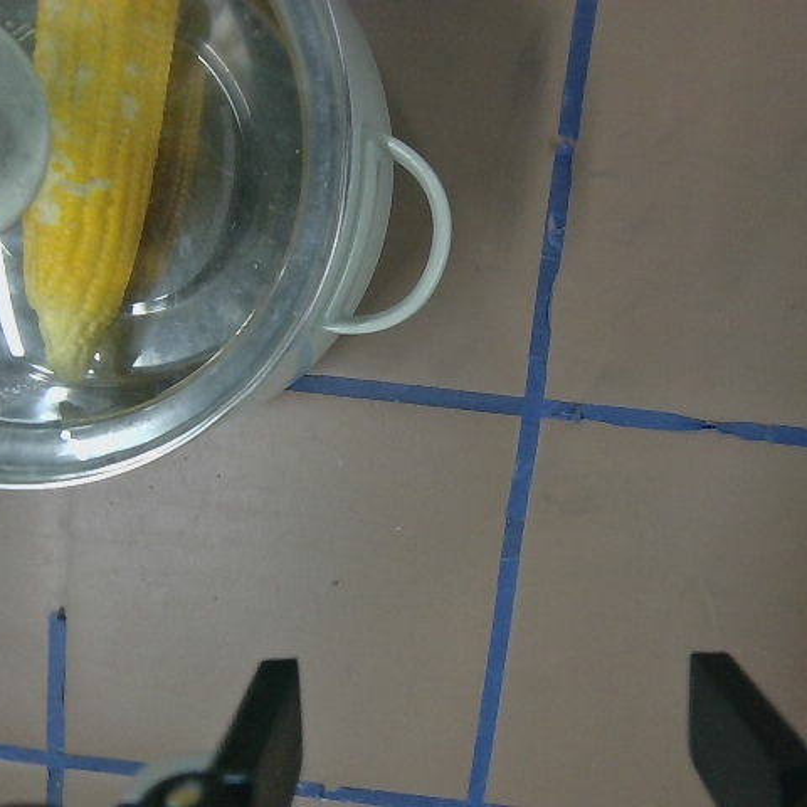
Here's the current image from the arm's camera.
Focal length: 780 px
Prompt: At which pixel can you see the corn, and how far away, in centimeters?
Response: (96, 187), 30.1 centimeters

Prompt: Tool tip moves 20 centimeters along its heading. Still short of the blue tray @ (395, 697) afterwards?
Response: I'd need a view that shows the blue tray, and this one doesn't.

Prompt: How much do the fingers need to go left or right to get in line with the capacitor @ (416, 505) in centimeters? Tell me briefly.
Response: The camera can't see the capacitor from here.

